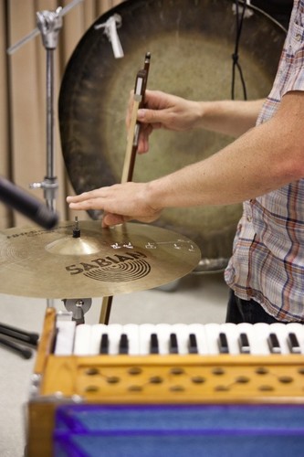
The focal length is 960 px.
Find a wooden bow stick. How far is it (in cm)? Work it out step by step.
Location: (131, 153)
Endpoints: (103, 323), (147, 52)
Span in pixels = √((147 - 103)² + (323 - 52)²) = 275 px
Physical span ≈ 55.0 cm
Depth = focal length · physical span / span in pixels = 960 · 55.0 / 275 = 192.0 cm
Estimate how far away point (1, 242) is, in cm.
182.3
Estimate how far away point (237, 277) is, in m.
1.835
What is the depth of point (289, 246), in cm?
170.6
